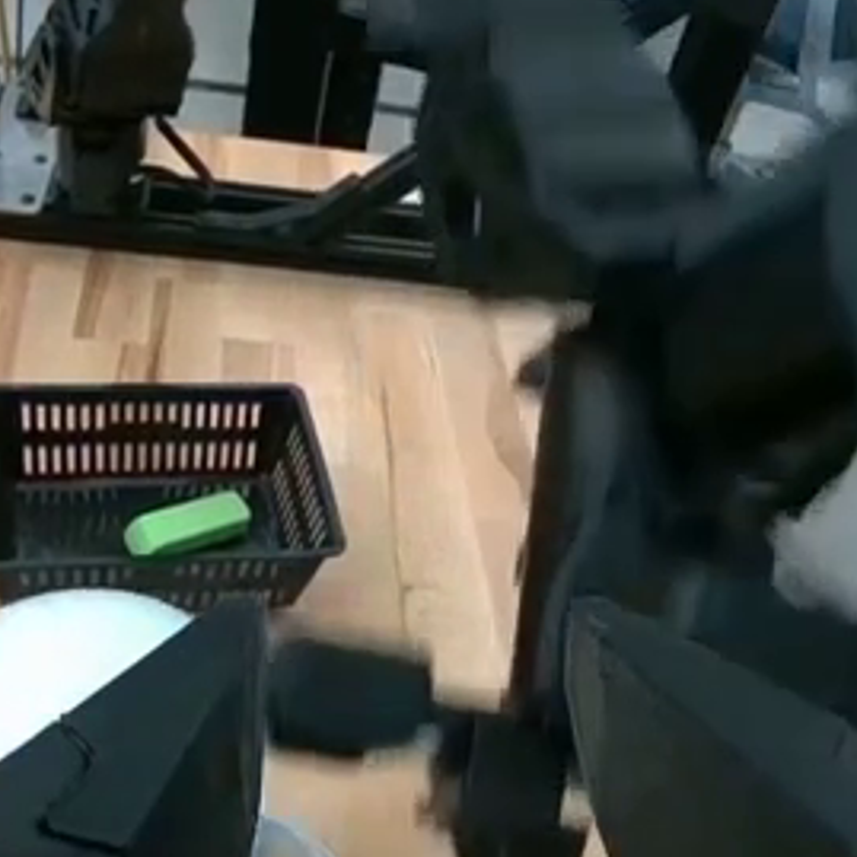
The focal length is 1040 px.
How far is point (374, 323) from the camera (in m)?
0.656
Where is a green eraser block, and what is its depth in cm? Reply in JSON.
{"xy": [199, 524], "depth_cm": 47.4}
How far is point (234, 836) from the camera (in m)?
0.088
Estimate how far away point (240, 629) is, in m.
0.097
